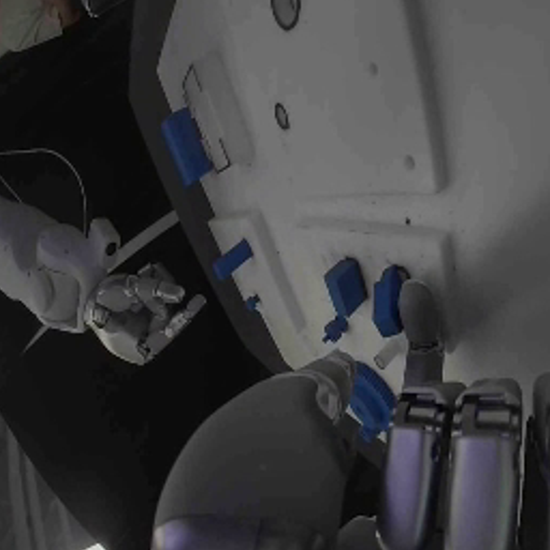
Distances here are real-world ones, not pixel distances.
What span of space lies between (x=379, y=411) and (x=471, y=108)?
0.629 feet

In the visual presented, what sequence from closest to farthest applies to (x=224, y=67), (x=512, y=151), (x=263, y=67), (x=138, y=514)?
1. (x=512, y=151)
2. (x=263, y=67)
3. (x=224, y=67)
4. (x=138, y=514)

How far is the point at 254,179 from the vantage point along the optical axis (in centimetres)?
24.4

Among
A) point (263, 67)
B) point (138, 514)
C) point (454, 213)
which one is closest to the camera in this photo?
point (454, 213)

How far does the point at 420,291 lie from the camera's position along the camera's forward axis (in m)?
0.112

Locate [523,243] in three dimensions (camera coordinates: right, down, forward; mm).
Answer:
(81, -13, 75)

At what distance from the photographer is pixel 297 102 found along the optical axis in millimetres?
140

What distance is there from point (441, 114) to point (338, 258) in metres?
0.096

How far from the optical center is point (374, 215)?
0.140 metres

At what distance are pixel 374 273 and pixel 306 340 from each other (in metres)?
0.188

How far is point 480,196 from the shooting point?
3.34 inches

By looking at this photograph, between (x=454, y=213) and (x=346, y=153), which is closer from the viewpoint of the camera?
(x=454, y=213)

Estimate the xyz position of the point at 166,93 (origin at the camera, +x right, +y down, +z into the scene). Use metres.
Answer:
(-0.140, -0.178, 0.345)

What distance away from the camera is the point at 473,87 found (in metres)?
0.072

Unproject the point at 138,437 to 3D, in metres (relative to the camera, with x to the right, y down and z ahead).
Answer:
(-0.742, 0.612, 1.386)

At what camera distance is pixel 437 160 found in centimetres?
9.0

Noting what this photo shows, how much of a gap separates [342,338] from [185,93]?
212 mm

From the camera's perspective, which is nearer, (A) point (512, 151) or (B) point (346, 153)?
(A) point (512, 151)

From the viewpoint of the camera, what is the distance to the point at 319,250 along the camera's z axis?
0.614ft

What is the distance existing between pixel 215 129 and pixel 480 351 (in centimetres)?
20.9

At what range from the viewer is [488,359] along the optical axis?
0.107m

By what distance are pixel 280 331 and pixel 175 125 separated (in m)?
0.240
